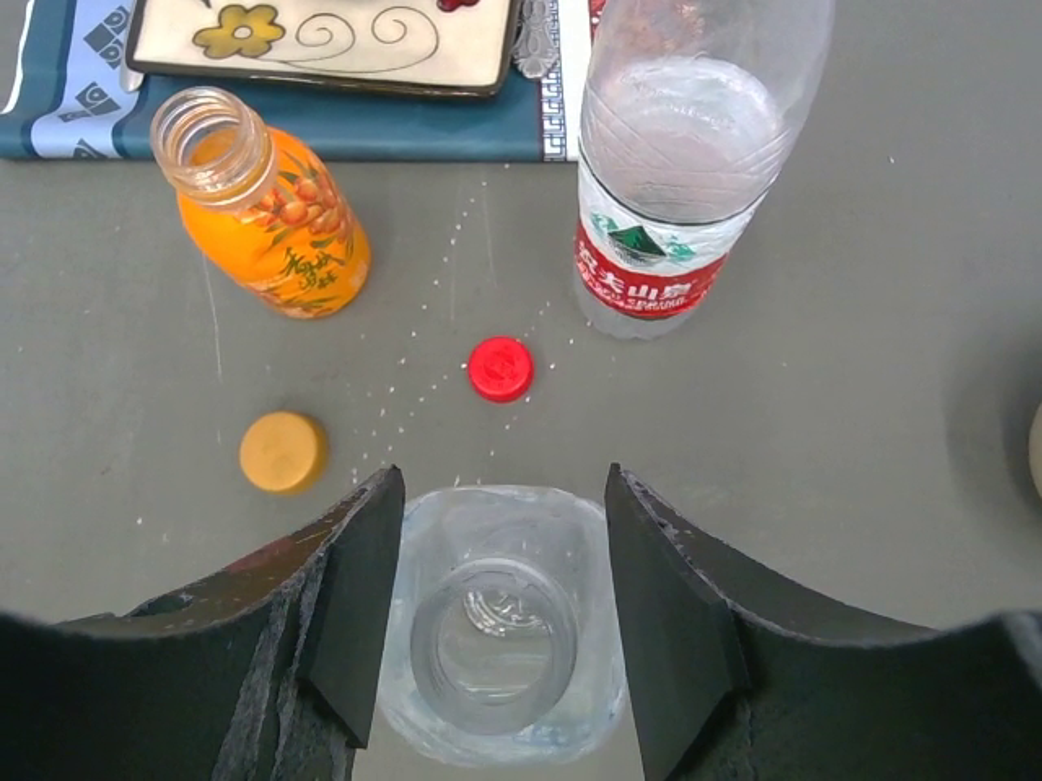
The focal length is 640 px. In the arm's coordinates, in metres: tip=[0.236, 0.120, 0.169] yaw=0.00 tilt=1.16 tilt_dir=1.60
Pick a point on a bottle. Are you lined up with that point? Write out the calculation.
Bottle: at (700, 85)
Going straight down, the gripper lands at: (531, 532)
Error right in the picture ≈ 0.050 m
Error up in the picture ≈ 0.094 m
Picture right, in the arm's axes = (cos(yaw), sin(yaw)) = (cos(0.00), sin(0.00)) = (1.000, 0.000)
Picture up, in the arm's axes = (-sin(yaw), cos(yaw)) = (0.000, 1.000)
Move = error right × picture right + error up × picture up = 0.050 × (1.000, 0.000) + 0.094 × (0.000, 1.000) = (0.050, 0.094) m
Target = tip + move = (0.236, 0.120) + (0.050, 0.094) = (0.286, 0.214) m
Distance to move = √(0.050² + 0.094²) = 0.106 m
Lined up (within 0.02 m)? 0.106 ≥ 0.02, so no
